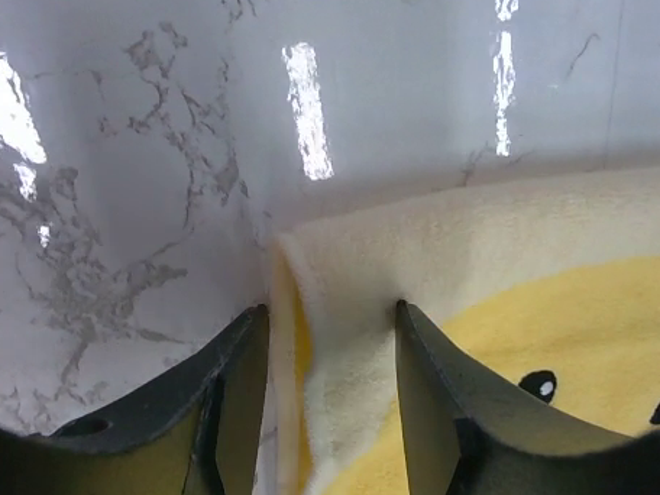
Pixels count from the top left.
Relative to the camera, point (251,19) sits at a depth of 12.1 cm.
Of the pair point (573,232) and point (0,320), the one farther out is point (573,232).
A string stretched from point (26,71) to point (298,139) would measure 5.9 cm.
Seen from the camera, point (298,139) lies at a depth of 13.6 cm.
